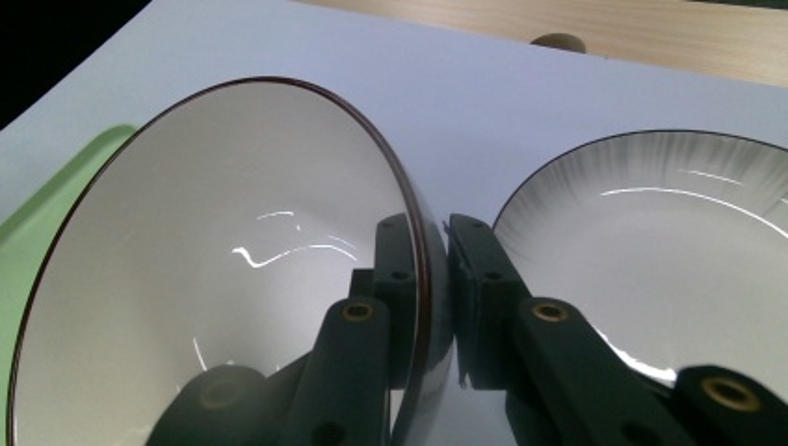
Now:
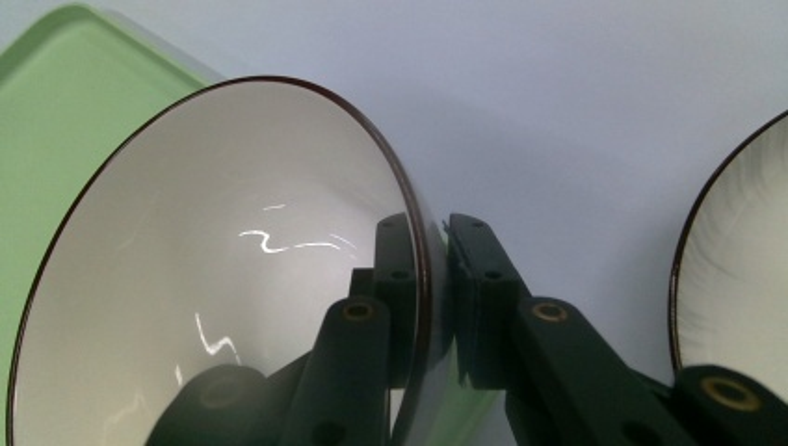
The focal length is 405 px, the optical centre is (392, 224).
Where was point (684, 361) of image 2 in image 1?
hidden
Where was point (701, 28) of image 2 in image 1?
[520, 122]
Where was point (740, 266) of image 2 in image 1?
[532, 257]
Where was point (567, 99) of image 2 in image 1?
[444, 169]
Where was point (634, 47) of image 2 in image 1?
[483, 135]
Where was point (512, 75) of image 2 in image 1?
[411, 156]
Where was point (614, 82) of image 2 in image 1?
[471, 157]
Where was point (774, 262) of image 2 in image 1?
[552, 254]
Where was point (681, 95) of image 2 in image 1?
[509, 162]
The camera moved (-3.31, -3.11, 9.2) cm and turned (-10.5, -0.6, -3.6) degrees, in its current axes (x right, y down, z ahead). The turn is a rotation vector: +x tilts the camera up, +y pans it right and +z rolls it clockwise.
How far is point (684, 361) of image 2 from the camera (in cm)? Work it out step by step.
Match in image 1: hidden, so can't triangulate
Depth by eye ~ 11.5 cm
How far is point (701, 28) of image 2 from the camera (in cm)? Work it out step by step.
Match in image 1: (520, 122)
Lens distortion: small
With the camera's turn undone = (520, 122) rotated by (10.5, 0.6, 3.6) degrees = (542, 47)
Shift in x = 542 - 701 = -159 px
Pixels from centre = 542 - 392 = 150 px
Depth = (focal length * move right - pixels from centre * move ahead) / shift = (405 * (-3.31) - 150 * 9.2) / (-159) = (-1340.55 - 1380) / (-159) = -2720.55 / (-159) = 17.1 cm
